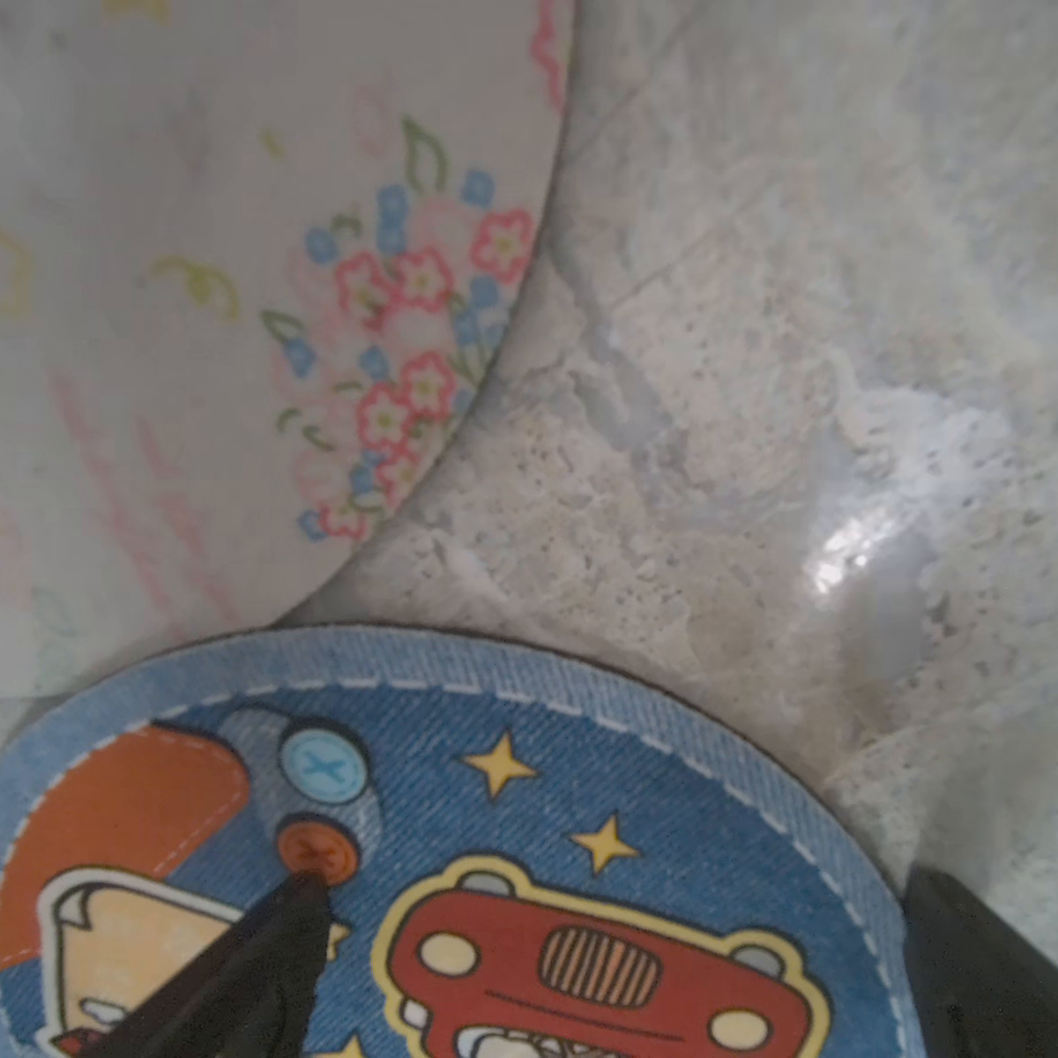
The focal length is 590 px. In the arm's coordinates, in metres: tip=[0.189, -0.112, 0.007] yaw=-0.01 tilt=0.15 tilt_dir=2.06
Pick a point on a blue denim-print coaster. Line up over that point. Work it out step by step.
Blue denim-print coaster: at (525, 825)
Going straight down, the gripper lands at: (622, 886)
Offset right in the image ≈ -0.013 m
Offset up in the image ≈ 0.017 m
Image right, in the arm's axes = (cos(yaw), sin(yaw)) = (cos(-0.01), sin(-0.01)) = (1.000, -0.010)
Image up, in the arm's axes = (-sin(yaw), cos(yaw)) = (0.010, 1.000)
Move = offset right × image right + offset up × image up = -0.013 × (1.000, -0.010) + 0.017 × (0.010, 1.000) = (-0.013, 0.017) m
Target = tip + move = (0.189, -0.112) + (-0.013, 0.017) = (0.176, -0.095) m
Distance to move = √((-0.013)² + 0.017²) = 0.021 m
Already lined up (within 0.02 m)? 0.021 ≥ 0.02, so no
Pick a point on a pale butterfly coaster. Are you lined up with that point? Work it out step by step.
Pale butterfly coaster: at (112, 321)
Going straight down, the gripper lands at: (622, 886)
Offset right in the image ≈ -0.060 m
Offset up in the image ≈ 0.079 m
Image right, in the arm's axes = (cos(yaw), sin(yaw)) = (cos(-0.01), sin(-0.01)) = (1.000, -0.010)
Image up, in the arm's axes = (-sin(yaw), cos(yaw)) = (0.010, 1.000)
Move = offset right × image right + offset up × image up = -0.060 × (1.000, -0.010) + 0.079 × (0.010, 1.000) = (-0.059, 0.080) m
Target = tip + move = (0.189, -0.112) + (-0.059, 0.080) = (0.130, -0.032) m
Distance to move = √((-0.059)² + 0.080²) = 0.099 m
Lined up (within 0.02 m)? 0.099 ≥ 0.02, so no
